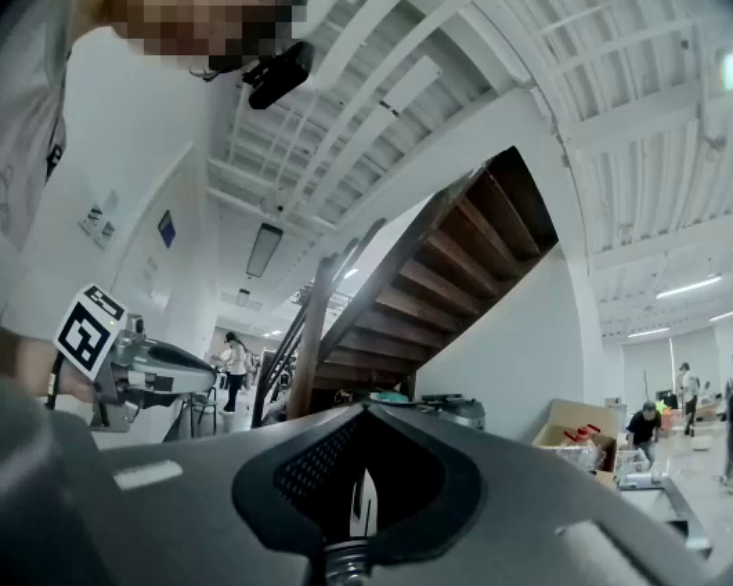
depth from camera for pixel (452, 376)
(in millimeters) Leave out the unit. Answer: 1991
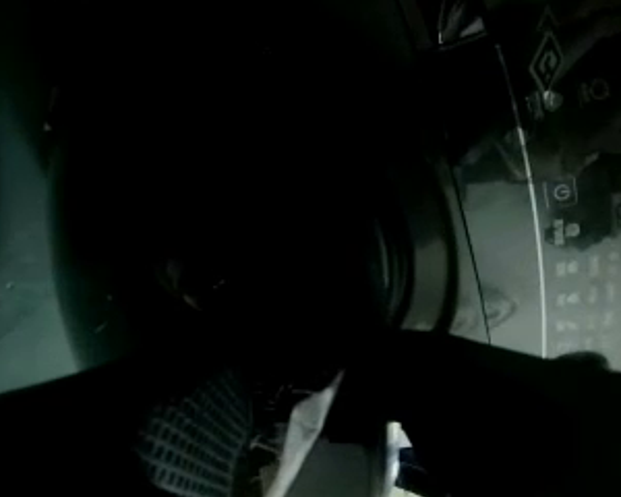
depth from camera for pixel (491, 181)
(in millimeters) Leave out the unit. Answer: 158
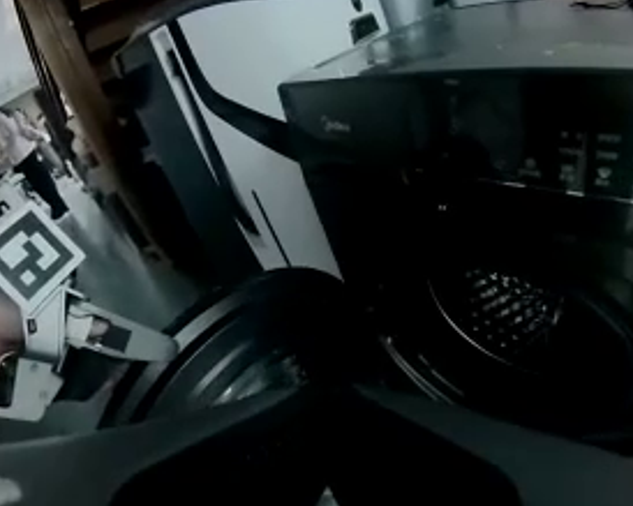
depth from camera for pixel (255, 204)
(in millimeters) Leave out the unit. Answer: 838
